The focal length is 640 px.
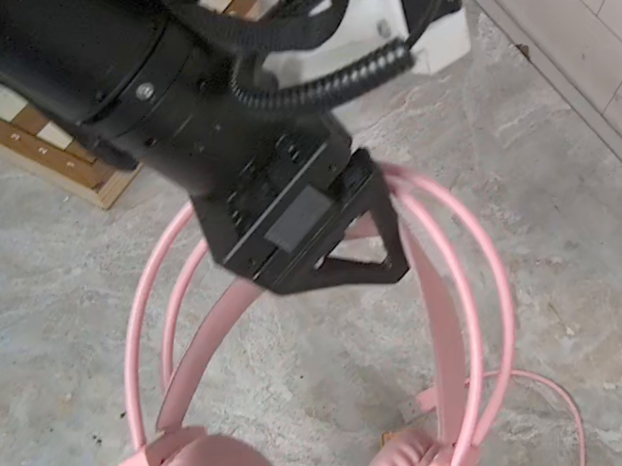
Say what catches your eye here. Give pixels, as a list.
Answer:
- pink cable (581,452)
- stiff headband (450,296)

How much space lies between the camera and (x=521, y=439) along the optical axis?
1.634ft

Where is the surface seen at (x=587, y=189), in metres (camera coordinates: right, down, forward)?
(0.276, -0.039, 0.593)

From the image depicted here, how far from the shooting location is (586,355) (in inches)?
20.63

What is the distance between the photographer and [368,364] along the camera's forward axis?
0.529 meters

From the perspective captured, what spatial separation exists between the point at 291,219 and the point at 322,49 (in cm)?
6.6

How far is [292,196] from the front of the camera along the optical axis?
0.250 meters

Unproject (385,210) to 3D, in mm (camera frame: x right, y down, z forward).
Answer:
(34, -9, 281)

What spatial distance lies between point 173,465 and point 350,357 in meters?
0.250

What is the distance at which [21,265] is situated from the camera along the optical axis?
1.883 feet

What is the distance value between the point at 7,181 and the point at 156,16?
0.426m

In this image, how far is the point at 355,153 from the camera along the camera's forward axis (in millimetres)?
269

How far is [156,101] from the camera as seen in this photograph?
0.235m

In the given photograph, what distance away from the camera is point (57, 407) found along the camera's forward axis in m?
0.527

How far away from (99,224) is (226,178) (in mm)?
352
